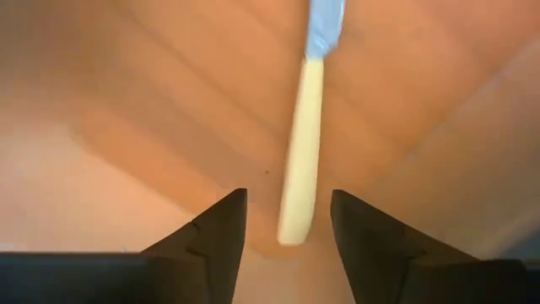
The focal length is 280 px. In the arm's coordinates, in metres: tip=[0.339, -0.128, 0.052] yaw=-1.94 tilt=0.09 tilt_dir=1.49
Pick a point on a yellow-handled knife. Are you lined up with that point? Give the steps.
Yellow-handled knife: pixel (301, 152)
Spot straight below the gripper: (293, 151)
Gap right in the image ≈ 0.004 m
Gap up in the image ≈ 0.001 m
Image right, in the arm's axes = (cos(yaw), sin(yaw)) = (cos(-1.94), sin(-1.94)) = (-0.361, -0.933)
Image up, in the arm's axes = (-sin(yaw), cos(yaw)) = (0.933, -0.361)
Move = gap right × image right + gap up × image up = 0.004 × (-0.361, -0.933) + 0.001 × (0.933, -0.361) = (-0.001, -0.004) m
Goal = tip + move = (0.339, -0.128) + (-0.001, -0.004) = (0.338, -0.132) m
Length of the move = √((-0.001)² + (-0.004)²) = 0.004 m
Lined up (within 0.02 m)? 0.004 < 0.02, so yes
